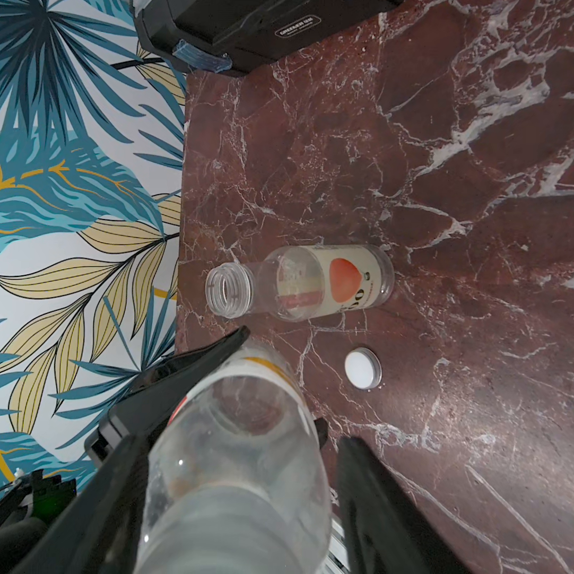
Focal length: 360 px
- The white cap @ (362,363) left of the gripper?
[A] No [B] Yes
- [A] No
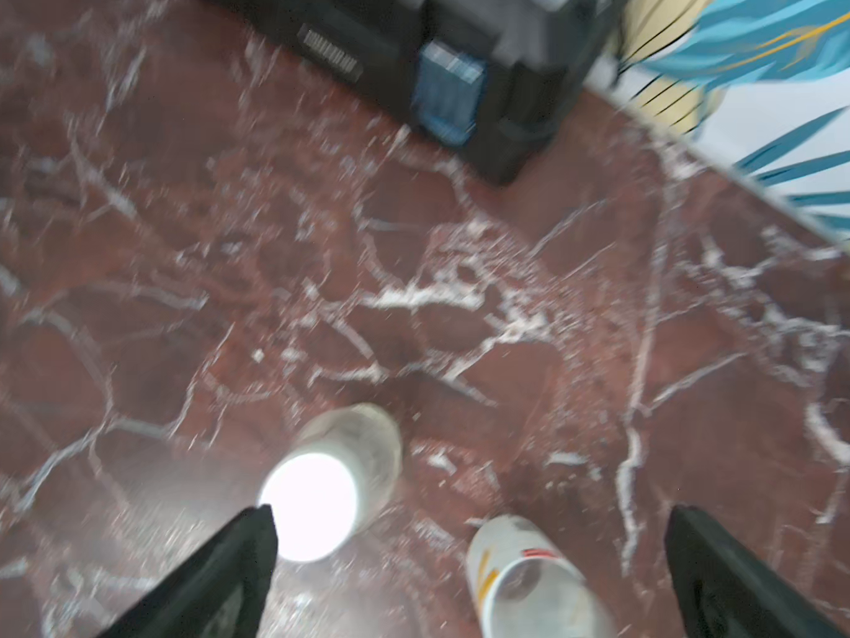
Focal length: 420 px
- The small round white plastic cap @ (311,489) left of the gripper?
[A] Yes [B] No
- [A] Yes
